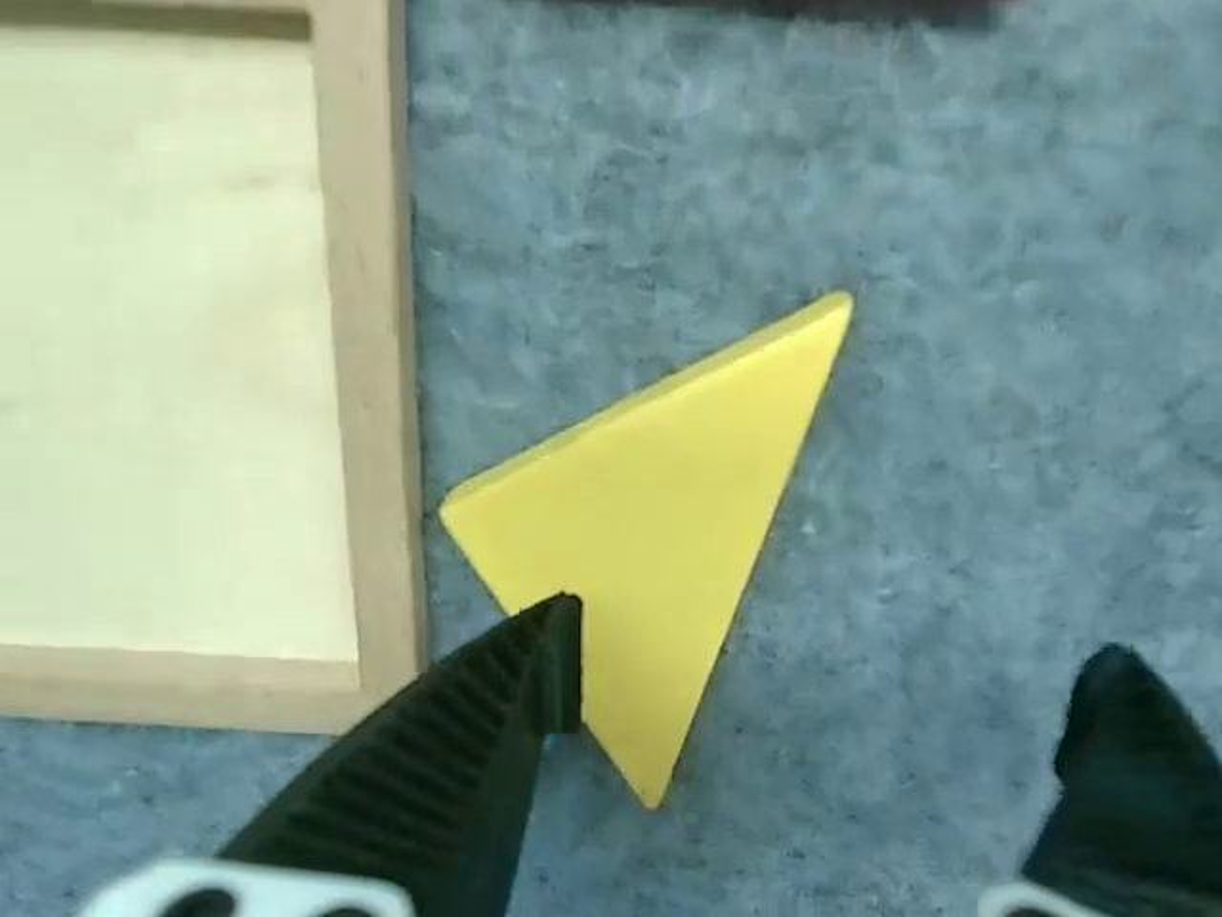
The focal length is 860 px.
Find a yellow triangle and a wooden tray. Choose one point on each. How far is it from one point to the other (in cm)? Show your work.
Yellow triangle: at (642, 507), depth ~ 12.7 cm
Wooden tray: at (210, 453), depth ~ 13.3 cm
Gap in the image plane ~ 6.7 cm
Depth gap = 13.3 - 12.7 = 0.6 cm
Distance = sqrt(gap in the image plane**2 + depth gap**2) = sqrt(6.7**2 + 0.6**2) = 6.7 cm
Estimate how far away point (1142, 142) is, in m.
0.11
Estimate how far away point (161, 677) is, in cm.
14.7
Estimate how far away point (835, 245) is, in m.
0.12
